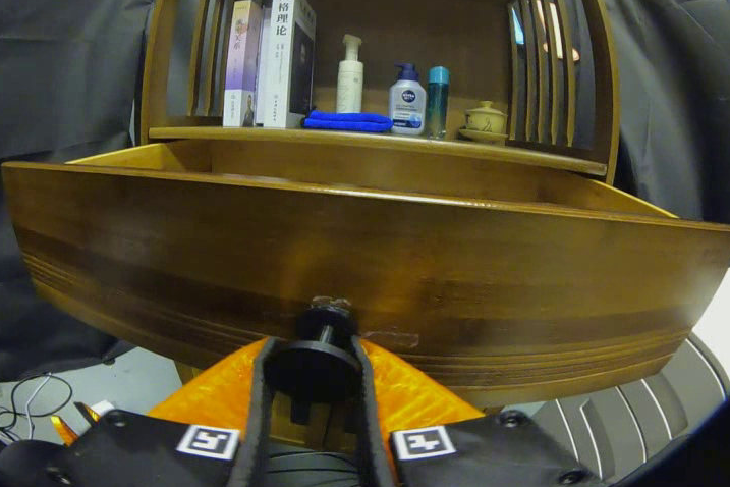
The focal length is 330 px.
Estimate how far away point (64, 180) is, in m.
0.152
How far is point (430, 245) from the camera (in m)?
0.122
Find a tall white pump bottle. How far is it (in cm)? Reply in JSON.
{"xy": [350, 72], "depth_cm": 50.6}
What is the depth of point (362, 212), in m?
0.123
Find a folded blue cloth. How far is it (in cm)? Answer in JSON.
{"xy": [347, 117], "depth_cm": 47.5}
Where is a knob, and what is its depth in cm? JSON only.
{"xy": [317, 366], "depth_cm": 10.8}
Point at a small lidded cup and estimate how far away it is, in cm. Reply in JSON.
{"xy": [484, 120], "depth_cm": 49.5}
